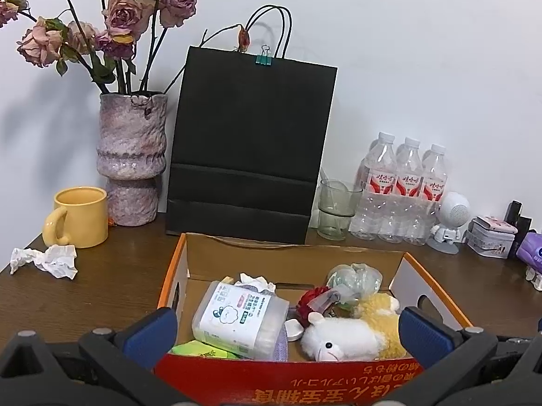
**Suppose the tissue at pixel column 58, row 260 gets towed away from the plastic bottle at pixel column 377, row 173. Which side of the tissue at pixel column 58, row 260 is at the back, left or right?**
Right

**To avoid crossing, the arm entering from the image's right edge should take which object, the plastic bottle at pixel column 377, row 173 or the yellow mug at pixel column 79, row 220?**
The plastic bottle

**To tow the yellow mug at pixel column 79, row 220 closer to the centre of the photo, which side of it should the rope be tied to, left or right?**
Right

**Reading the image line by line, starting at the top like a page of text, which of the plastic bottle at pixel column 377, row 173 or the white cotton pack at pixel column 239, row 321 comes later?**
The white cotton pack

